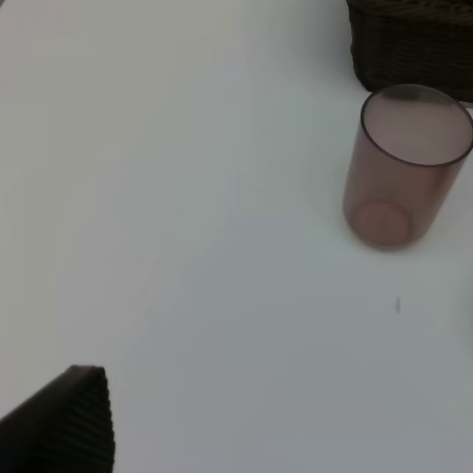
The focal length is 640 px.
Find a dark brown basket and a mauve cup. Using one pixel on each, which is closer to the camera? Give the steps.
Dark brown basket: at (452, 31), depth ≈ 45.8 cm
Mauve cup: at (415, 139), depth ≈ 40.6 cm
Compare the depths: 40.6 < 45.8
Closer: mauve cup
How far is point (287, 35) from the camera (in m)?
0.56
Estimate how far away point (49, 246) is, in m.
0.41
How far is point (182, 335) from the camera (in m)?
0.38
